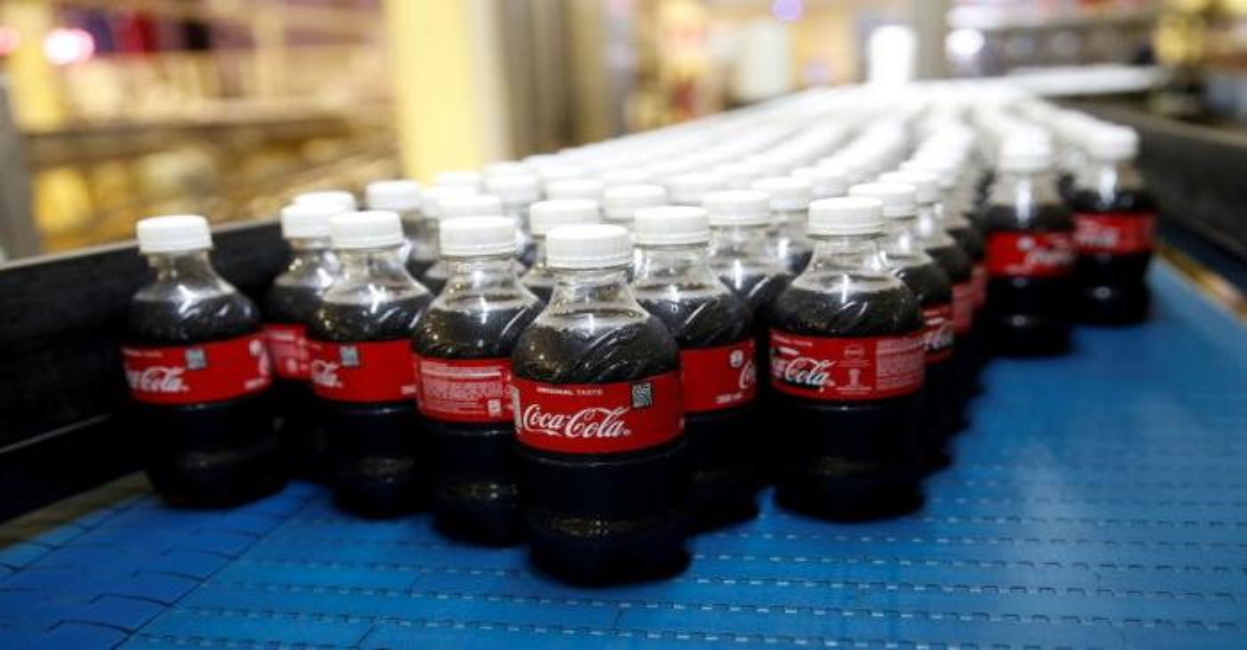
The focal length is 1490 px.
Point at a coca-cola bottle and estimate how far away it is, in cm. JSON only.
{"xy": [601, 421], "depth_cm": 51.9}
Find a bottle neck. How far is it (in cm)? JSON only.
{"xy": [590, 291], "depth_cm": 54.6}
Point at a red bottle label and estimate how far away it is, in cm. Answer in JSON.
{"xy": [599, 414], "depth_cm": 51.8}
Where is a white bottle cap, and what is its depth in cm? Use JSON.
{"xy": [588, 246], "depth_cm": 52.1}
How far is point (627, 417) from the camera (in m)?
0.520
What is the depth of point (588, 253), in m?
0.521
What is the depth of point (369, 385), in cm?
60.4
